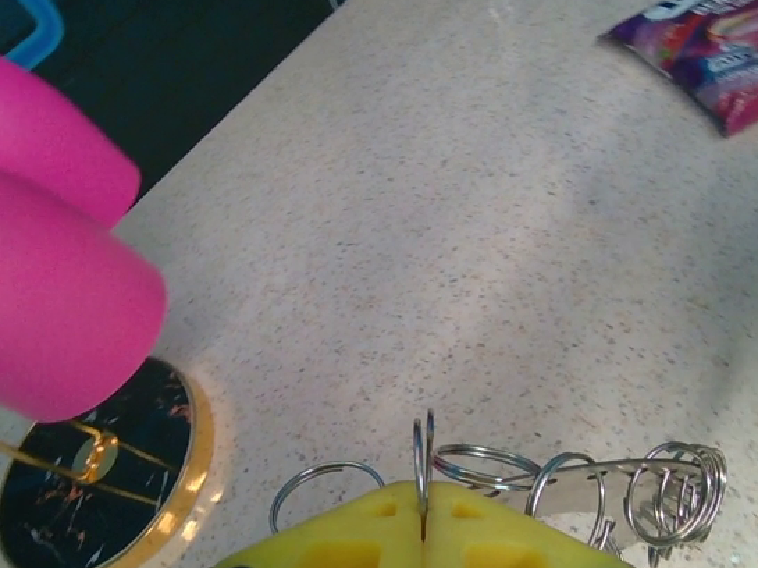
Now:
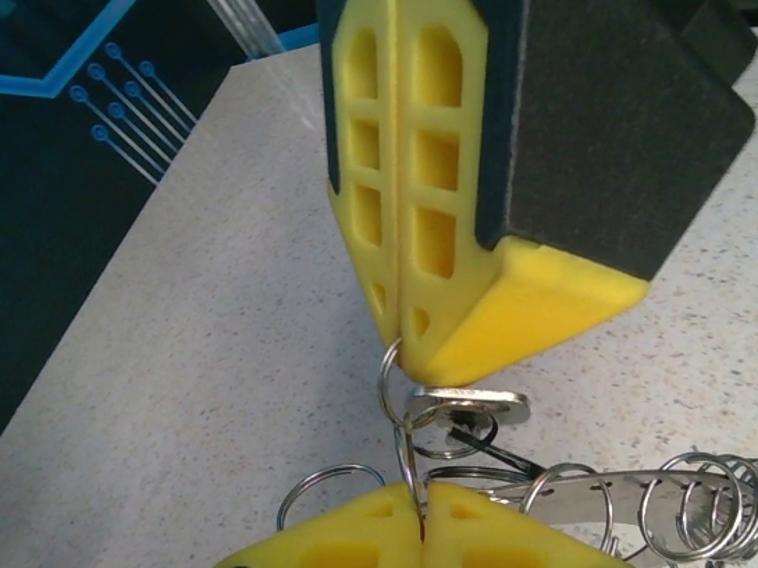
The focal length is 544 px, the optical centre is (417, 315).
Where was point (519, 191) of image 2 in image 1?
moved
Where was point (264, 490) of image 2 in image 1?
[388, 335]
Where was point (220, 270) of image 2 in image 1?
[387, 113]
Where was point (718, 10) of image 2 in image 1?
moved
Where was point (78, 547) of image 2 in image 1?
[193, 326]
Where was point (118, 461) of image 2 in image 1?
[245, 262]
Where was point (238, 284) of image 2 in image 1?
[403, 133]
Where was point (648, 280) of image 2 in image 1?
moved
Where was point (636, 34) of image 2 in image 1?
out of view
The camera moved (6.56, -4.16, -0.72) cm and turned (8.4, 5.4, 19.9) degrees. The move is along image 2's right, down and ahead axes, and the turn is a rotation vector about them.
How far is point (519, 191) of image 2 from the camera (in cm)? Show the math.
Match in image 1: it moved, so can't triangulate
Estimated depth ≈ 6.4 cm
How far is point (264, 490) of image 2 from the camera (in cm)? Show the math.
Match in image 1: (388, 335)
Lens distortion: small
Without the rotation = (388, 335) rotated by (-8.4, -5.4, -19.9) degrees = (359, 433)
Parallax in x = 359 − 264 = 95 px
Pixels from centre = 359 − 417 = -58 px
Depth = (focal length × move right − pixels from centre × move ahead) / parallax = (544 × 6.56 − (-58) × (-0.72)) / 95 = (3568.64 − 41.76) / 95 = 3526.88 / 95 = 37.1 cm
